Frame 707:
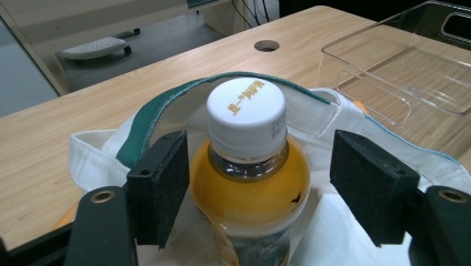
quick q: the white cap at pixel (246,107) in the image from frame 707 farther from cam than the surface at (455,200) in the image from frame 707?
Yes.
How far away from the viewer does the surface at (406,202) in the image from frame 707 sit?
~6.7 centimetres.
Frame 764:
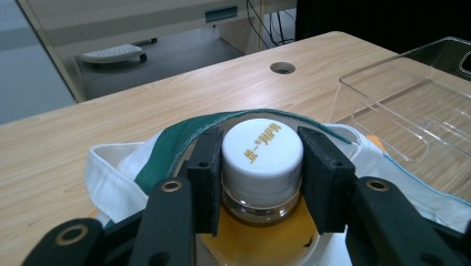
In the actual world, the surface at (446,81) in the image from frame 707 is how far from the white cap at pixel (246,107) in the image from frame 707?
~41.8 centimetres.
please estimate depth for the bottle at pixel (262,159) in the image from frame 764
~7.9 centimetres.
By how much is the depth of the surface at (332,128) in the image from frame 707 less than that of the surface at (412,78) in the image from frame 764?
25.5 centimetres.
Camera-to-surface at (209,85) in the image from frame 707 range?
~12.7 centimetres.
